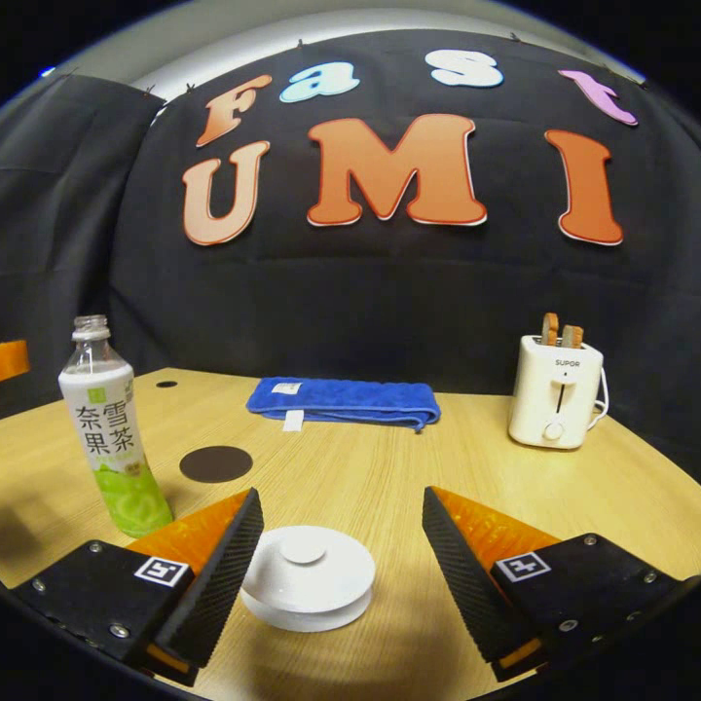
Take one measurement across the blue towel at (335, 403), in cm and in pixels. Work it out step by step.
Physical size ≈ 37.2 cm
Endpoints: (249, 399), (438, 409)
Apparent size = sqrt((438 - 249)^2 + (409 - 399)^2) = 189 px
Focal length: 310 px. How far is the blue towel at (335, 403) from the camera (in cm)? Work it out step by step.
Distance = focal length * physical size / apparent size = 310 * 37.2 / 189 = 61.0 cm
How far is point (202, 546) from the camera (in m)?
0.088
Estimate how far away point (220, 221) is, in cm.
75.0
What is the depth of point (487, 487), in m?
0.319
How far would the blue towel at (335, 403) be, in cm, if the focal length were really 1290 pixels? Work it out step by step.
Distance = focal length * physical size / apparent size = 1290 * 37.2 / 189 = 253.9 cm
